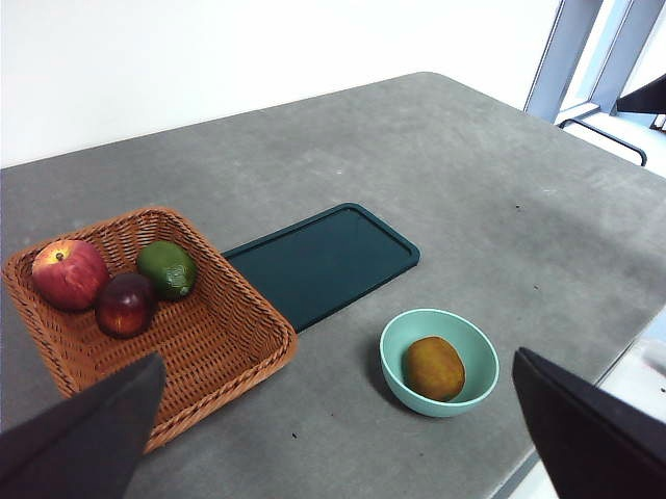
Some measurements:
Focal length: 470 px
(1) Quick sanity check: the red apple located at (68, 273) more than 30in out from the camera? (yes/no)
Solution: no
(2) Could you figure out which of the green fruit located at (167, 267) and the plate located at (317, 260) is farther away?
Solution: plate
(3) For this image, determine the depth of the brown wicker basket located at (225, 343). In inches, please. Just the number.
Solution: 20.3
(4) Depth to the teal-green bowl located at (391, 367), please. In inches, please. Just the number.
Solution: 19.9
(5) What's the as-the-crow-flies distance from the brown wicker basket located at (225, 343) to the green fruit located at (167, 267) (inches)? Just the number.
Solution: 4.2
